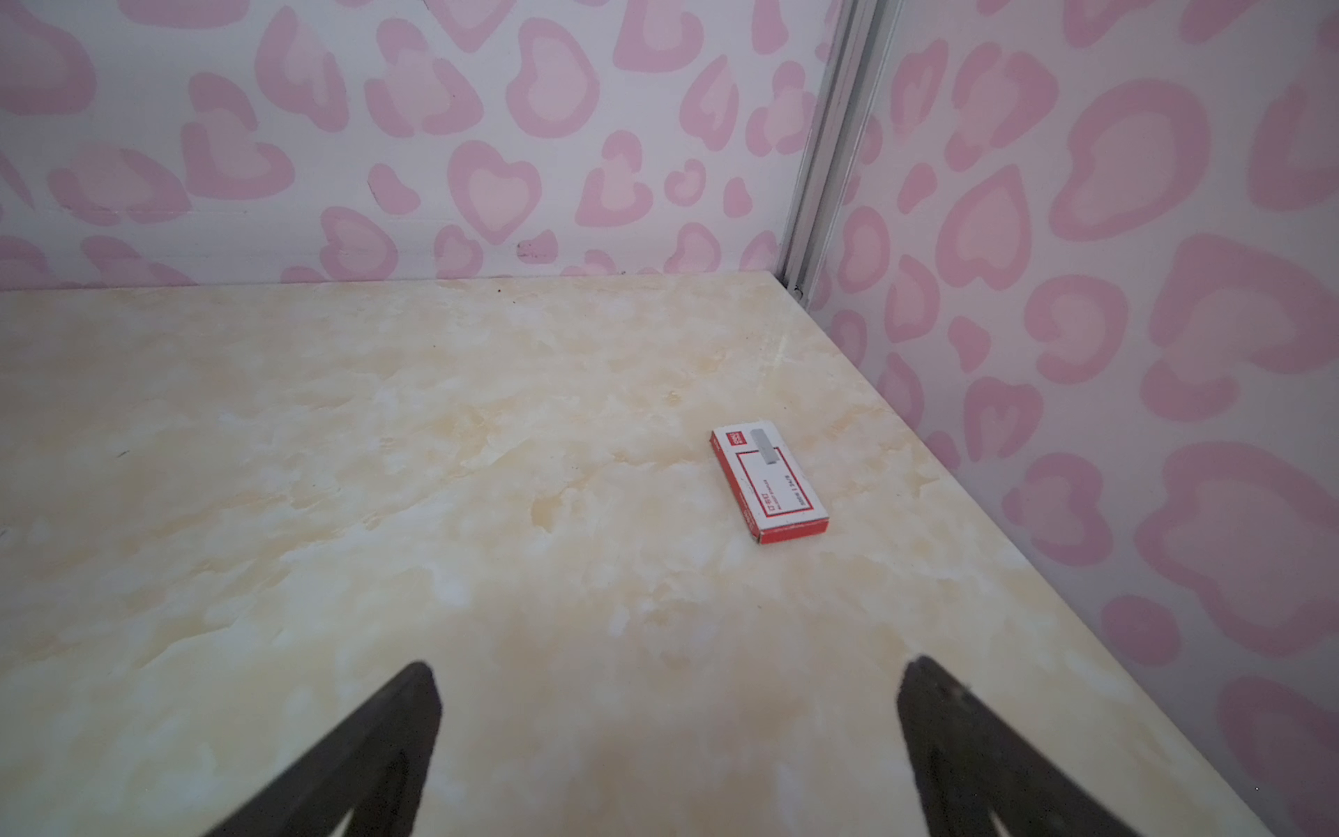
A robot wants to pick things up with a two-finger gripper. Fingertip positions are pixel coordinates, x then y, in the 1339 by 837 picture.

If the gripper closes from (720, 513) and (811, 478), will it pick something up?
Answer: Yes

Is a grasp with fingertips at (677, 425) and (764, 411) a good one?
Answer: No

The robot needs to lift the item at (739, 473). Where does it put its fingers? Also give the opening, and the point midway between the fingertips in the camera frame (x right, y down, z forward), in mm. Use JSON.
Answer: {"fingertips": [[711, 491], [810, 474]], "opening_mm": 62, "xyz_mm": [55, 32, 262]}

